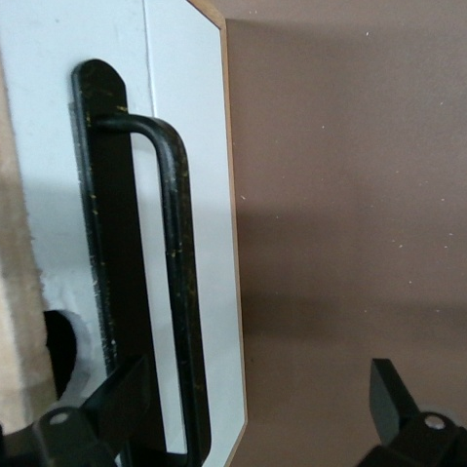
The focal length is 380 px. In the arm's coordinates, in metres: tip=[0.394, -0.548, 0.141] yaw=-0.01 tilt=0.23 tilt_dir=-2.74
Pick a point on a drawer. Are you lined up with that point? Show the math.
Drawer: pixel (189, 223)
Spot straight below the gripper: (310, 279)
Gap right in the picture ≈ -0.026 m
Gap up in the picture ≈ 0.069 m
Picture right, in the arm's axes = (cos(yaw), sin(yaw)) = (cos(-0.01), sin(-0.01)) = (1.000, -0.010)
Picture up, in the arm's axes = (-sin(yaw), cos(yaw)) = (0.010, 1.000)
Move = gap right × picture right + gap up × picture up = -0.026 × (1.000, -0.010) + 0.069 × (0.010, 1.000) = (-0.025, 0.069) m
New position = tip + move = (0.394, -0.548) + (-0.025, 0.069) = (0.369, -0.479) m
Distance to move = √((-0.025)² + 0.069²) = 0.073 m
Lined up (within 0.02 m)? 0.073 ≥ 0.02, so no
